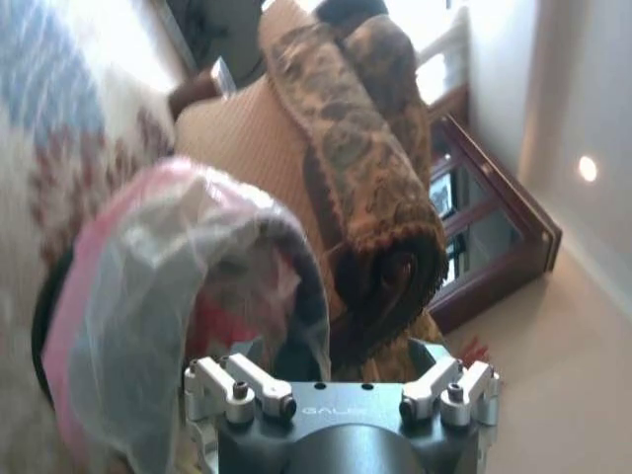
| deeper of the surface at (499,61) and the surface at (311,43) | The surface at (499,61) |
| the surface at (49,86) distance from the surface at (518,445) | 2.73m |
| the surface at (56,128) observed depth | 0.69m |
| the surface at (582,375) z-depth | 2.21m |
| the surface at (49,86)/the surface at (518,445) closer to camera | The surface at (49,86) |
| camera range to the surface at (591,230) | 2.55m |
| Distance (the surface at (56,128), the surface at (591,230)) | 3.32m |
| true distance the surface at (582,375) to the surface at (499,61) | 1.95m |
